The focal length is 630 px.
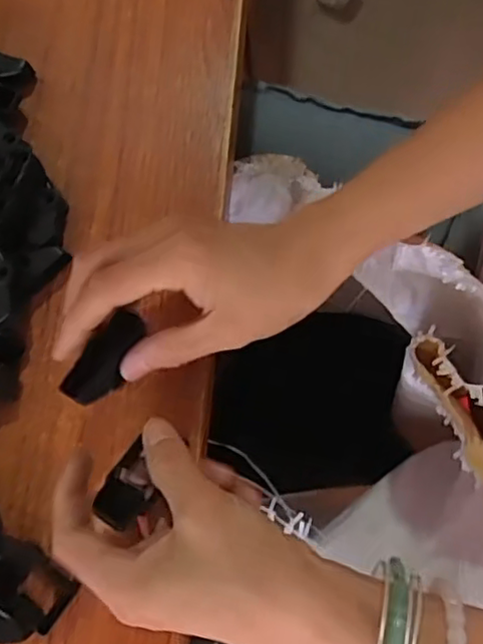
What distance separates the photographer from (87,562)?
0.917ft

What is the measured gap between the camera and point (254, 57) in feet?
3.298

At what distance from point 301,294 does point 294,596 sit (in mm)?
121

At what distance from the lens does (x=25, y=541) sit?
33.7 cm

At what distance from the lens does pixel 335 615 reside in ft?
0.840

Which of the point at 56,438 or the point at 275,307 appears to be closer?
the point at 275,307

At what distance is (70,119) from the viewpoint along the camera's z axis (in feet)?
1.214

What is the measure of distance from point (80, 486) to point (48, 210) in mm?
147

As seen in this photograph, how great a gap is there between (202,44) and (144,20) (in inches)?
1.60

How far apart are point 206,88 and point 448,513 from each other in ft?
1.049

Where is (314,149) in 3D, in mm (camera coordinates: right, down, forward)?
(62, -148, 513)

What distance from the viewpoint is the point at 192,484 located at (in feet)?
0.908

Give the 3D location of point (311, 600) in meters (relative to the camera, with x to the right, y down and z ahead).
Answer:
(0.027, 0.102, 0.256)

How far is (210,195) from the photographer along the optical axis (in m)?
0.360

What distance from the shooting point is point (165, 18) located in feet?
1.247

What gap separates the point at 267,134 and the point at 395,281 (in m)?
0.209

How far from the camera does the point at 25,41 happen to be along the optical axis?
378 millimetres

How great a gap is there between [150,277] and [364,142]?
0.975 feet

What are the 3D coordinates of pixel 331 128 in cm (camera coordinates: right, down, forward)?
(7.5, -16.2, 49.8)
